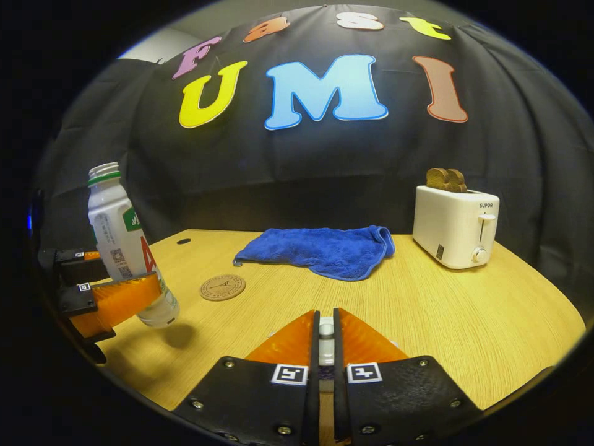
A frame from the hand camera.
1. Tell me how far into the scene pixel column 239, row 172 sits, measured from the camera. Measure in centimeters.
It's roughly 64 centimeters from the lens.
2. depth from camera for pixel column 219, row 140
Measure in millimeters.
The depth is 632 millimeters.
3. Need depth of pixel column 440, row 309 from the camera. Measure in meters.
It's roughly 0.20 meters from the lens.
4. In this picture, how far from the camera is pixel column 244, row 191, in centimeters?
About 66 centimeters from the camera.
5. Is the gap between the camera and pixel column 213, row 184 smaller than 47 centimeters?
no
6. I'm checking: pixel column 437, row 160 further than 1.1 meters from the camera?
no
